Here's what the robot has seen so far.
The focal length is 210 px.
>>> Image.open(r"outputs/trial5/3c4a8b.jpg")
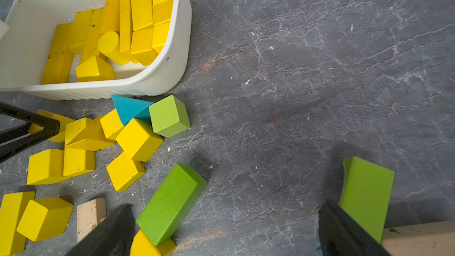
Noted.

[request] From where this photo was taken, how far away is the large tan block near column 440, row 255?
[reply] Close to 5.3 inches.
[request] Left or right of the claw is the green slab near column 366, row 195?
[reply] Should be right.
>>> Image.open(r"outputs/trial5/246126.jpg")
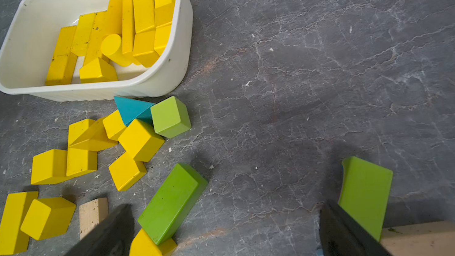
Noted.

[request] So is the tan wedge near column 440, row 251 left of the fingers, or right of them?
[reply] Confirmed: right.
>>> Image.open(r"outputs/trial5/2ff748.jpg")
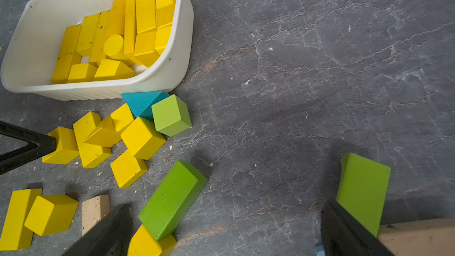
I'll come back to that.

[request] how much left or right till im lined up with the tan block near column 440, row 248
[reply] That's 5.6 inches right.
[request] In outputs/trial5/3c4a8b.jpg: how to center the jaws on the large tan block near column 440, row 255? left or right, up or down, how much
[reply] Move 5.6 inches right and 2.2 inches down.
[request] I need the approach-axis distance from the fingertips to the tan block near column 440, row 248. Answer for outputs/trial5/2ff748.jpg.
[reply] 0.8 inches along the approach axis.
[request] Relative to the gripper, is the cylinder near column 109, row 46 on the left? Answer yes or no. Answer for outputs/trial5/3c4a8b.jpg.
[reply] yes
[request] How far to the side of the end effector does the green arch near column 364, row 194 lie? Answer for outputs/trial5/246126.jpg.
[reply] Approximately 4.1 inches right.
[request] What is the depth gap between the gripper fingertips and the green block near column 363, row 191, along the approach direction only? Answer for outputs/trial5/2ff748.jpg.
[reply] It's 1.9 inches.
